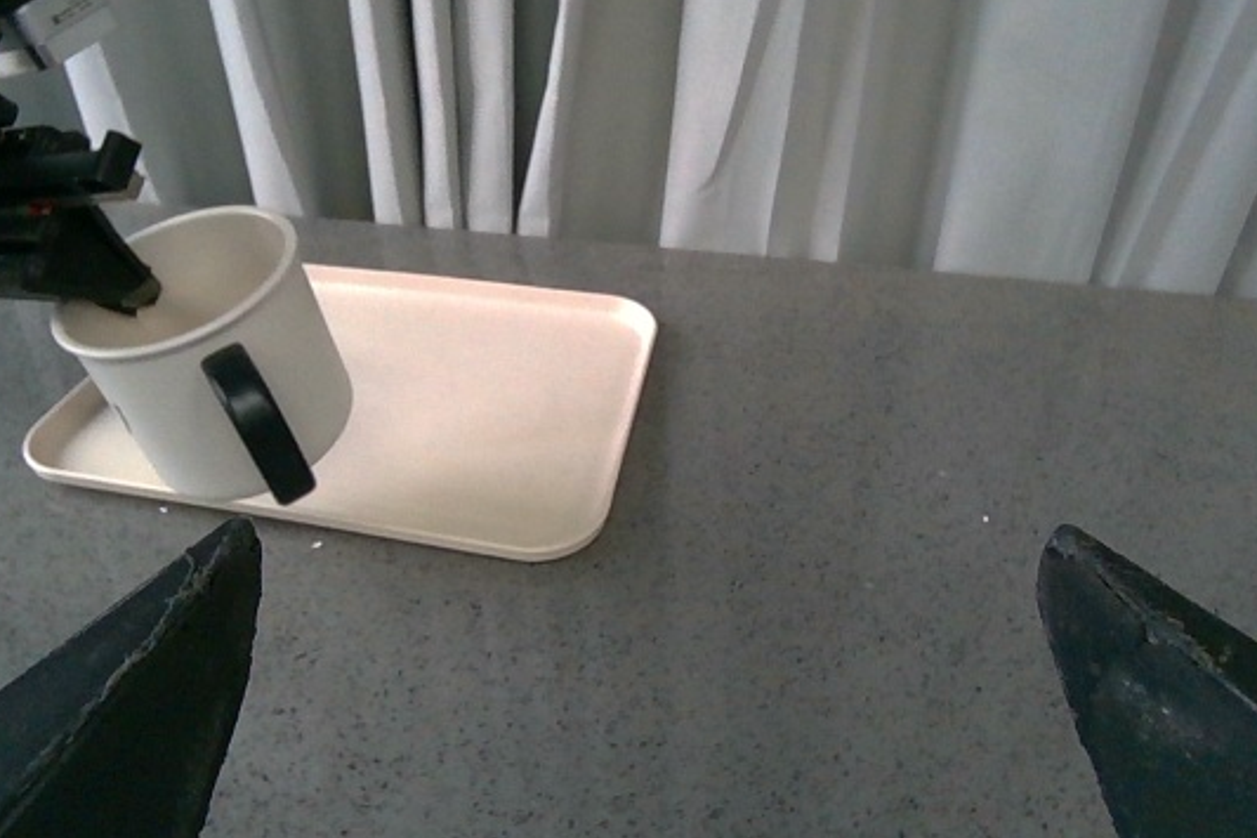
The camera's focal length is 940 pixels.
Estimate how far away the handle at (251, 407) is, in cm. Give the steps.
True size ~ 6.5 cm
Opposite edges: (219, 349), (300, 496)
Apparent size = sqrt((300 - 219)**2 + (496 - 349)**2) = 168 px
Distance from the camera = focal length * true size / apparent size = 940 * 6.5 / 168 = 36.4 cm
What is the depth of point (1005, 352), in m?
0.56
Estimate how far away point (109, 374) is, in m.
0.34
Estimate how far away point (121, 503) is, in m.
0.46
